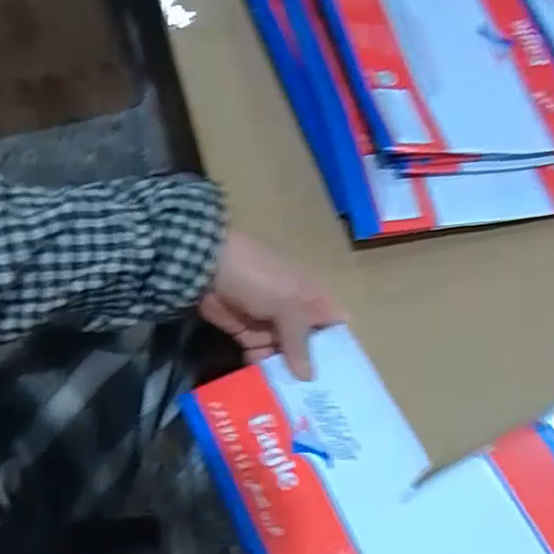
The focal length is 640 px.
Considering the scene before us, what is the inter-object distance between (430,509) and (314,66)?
366 mm

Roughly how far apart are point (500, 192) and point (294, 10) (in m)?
0.242

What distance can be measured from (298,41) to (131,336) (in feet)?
0.949

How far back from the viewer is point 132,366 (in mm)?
486

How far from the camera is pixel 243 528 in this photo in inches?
13.88

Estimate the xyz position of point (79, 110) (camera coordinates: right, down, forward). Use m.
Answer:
(-0.472, -0.397, 1.571)

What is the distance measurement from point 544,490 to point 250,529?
0.574 feet

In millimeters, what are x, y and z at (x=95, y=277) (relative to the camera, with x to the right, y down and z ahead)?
(-101, 0, 363)

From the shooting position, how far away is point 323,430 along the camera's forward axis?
384 millimetres

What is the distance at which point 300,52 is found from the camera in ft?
1.843

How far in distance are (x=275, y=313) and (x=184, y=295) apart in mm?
54

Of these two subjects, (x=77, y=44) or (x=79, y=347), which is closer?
(x=79, y=347)

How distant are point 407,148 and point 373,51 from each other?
0.323 ft

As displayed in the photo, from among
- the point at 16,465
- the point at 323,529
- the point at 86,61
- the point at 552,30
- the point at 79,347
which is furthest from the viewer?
the point at 86,61

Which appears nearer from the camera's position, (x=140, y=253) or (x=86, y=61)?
(x=140, y=253)

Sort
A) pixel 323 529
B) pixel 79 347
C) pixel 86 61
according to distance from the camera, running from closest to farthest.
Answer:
pixel 323 529, pixel 79 347, pixel 86 61

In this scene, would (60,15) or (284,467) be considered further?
(60,15)

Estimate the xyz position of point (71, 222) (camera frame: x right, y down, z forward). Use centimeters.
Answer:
(-11.4, -3.0, 36.3)

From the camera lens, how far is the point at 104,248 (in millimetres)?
368

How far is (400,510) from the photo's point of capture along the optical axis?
14.27 inches

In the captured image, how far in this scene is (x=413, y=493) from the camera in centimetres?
36.8

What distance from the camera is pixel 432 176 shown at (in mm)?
481

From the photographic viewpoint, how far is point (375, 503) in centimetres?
36.4
